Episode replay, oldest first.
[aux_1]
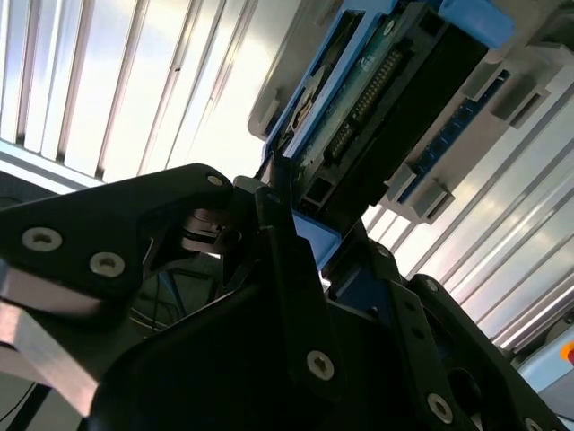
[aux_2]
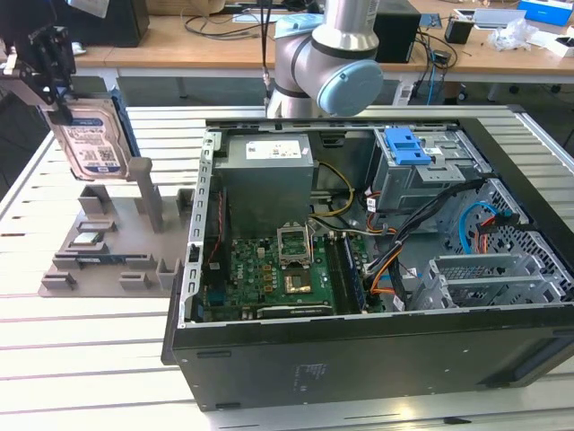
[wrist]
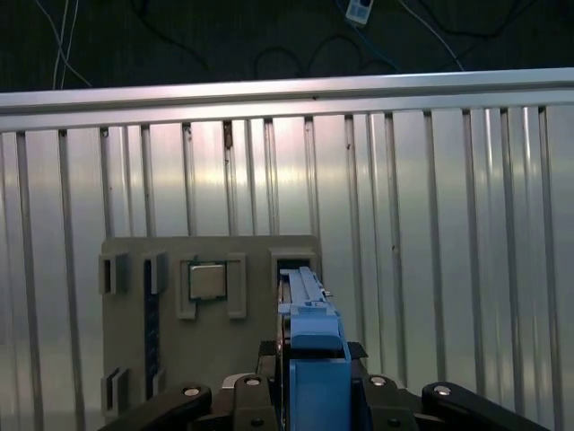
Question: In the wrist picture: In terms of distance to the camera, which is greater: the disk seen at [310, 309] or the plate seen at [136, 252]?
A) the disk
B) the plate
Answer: B

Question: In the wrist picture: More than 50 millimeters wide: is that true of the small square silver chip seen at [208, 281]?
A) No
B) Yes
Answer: A

